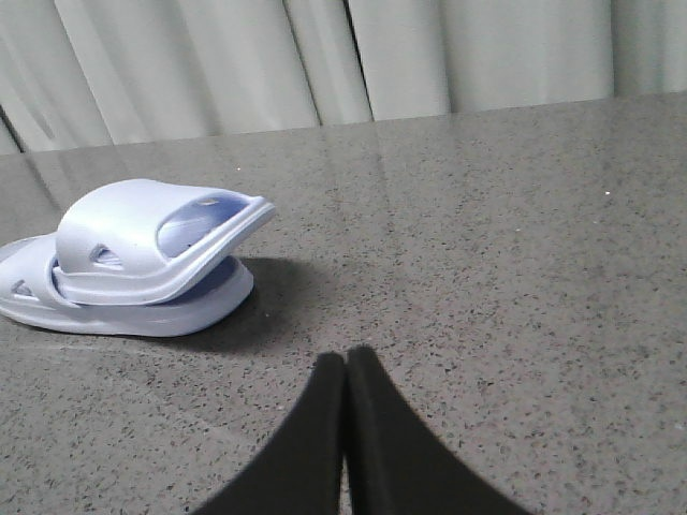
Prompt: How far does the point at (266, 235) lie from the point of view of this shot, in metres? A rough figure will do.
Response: 0.45 metres.

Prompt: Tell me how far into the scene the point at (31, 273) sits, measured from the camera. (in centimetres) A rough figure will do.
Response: 37 centimetres.

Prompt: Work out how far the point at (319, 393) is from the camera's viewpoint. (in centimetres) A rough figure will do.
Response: 9 centimetres.

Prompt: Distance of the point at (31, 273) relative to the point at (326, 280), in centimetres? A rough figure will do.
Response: 21 centimetres.

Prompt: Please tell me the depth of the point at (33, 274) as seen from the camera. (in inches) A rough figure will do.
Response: 15 inches.

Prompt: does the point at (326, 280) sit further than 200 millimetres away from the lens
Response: Yes.

